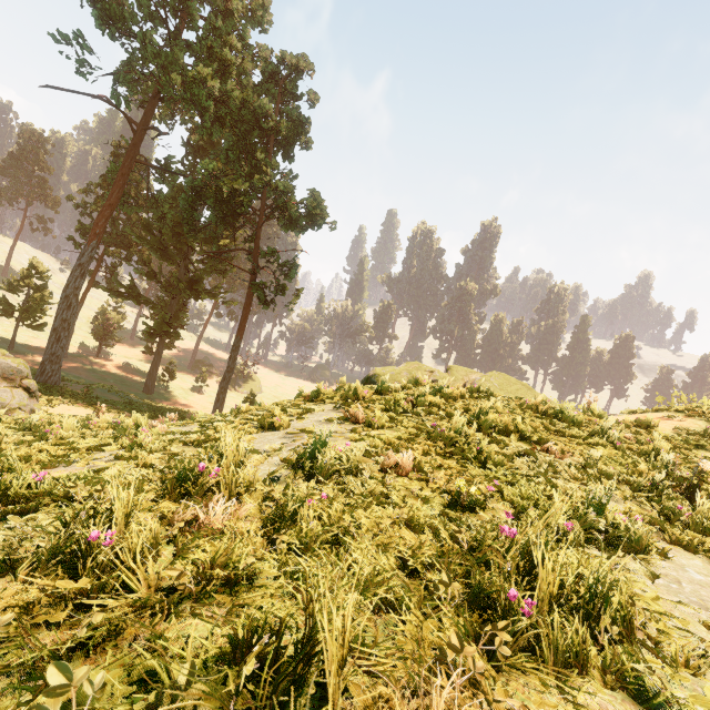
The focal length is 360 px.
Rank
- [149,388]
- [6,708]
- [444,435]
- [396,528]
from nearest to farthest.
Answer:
[6,708] → [396,528] → [444,435] → [149,388]

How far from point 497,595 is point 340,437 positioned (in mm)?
3615

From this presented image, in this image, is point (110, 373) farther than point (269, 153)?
Yes

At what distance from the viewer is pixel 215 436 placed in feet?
17.1

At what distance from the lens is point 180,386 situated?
47.8m

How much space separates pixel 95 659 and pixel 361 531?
143 centimetres

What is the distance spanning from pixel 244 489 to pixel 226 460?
10.5 inches

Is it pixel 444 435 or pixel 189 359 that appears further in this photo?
pixel 189 359

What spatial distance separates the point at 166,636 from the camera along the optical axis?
3.86 ft

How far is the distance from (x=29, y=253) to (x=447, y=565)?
105 meters

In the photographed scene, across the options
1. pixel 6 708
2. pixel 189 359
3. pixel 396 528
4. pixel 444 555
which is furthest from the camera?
pixel 189 359

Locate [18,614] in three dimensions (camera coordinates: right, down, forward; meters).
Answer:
(-1.09, 0.84, 1.15)

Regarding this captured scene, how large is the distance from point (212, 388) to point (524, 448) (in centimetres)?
5583

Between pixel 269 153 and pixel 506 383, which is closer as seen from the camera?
pixel 506 383

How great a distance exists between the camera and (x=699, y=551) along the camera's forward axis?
324 cm

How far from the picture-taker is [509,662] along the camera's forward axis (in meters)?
1.28

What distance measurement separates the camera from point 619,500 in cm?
434

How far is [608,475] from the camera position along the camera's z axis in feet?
16.5

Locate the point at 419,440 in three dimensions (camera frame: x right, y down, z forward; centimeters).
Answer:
(95, 126, 521)

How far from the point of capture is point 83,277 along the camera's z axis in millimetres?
26047

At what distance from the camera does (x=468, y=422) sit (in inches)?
248

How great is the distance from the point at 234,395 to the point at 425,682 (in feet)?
188

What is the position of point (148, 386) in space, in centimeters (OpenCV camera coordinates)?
(-2124, 325, 3644)
